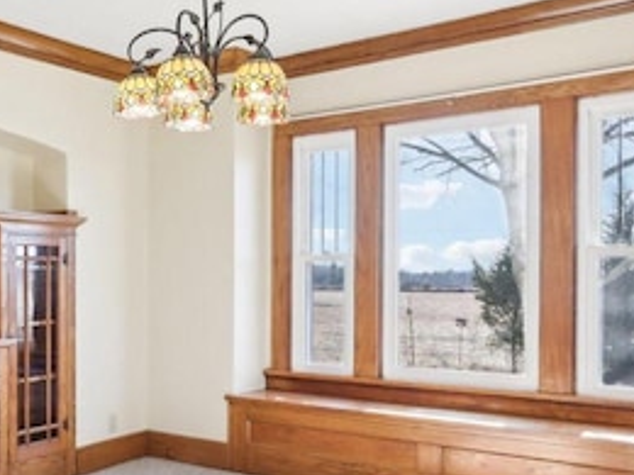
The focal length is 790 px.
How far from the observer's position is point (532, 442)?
4147mm

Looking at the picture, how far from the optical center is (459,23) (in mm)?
4689

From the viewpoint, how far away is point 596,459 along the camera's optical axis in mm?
3988

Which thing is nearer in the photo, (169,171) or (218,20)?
(218,20)

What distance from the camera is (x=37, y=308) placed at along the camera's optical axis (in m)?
4.71

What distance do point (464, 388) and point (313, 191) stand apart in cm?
164

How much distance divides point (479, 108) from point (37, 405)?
3198mm

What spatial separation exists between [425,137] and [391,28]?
2.25 ft

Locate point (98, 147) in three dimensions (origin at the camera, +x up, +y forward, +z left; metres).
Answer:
(0.61, 5.24, 1.49)

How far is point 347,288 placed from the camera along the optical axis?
516 cm

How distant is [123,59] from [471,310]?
9.13 ft

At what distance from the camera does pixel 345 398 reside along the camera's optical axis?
16.6ft

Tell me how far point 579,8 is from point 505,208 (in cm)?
112

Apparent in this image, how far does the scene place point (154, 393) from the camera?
5.53 metres

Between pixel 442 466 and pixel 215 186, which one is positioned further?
pixel 215 186

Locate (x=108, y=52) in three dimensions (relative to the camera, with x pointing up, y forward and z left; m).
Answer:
(1.20, 5.08, 1.37)

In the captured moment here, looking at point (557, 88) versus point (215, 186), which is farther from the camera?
point (215, 186)

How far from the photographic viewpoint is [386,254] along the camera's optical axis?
503cm

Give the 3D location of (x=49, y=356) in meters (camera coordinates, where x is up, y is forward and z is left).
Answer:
(-0.76, 4.78, 1.69)

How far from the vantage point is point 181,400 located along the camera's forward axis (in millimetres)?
5390

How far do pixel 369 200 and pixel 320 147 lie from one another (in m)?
0.53
